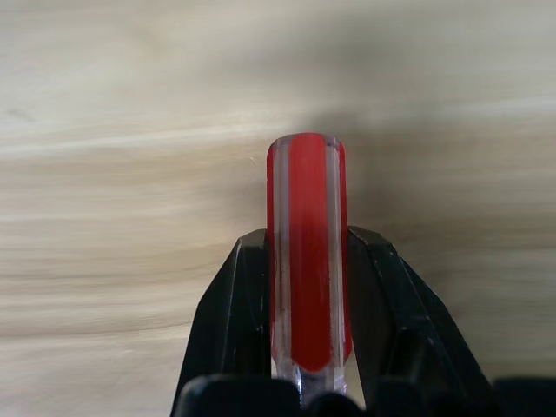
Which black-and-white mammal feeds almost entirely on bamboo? The giant panda
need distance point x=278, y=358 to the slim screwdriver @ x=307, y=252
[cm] 3.0 centimetres
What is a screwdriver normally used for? Turning screws
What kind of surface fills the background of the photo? A light wood-grain surface
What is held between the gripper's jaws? The gripper is holding a red and clear plastic handle, which looks like a screwdriver's.
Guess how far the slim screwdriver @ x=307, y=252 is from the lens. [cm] 9.2 centimetres
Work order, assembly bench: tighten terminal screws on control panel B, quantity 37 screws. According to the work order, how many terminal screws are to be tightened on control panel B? The work order calls for 37 screws to be tightened.
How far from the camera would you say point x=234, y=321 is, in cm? 6.5 centimetres
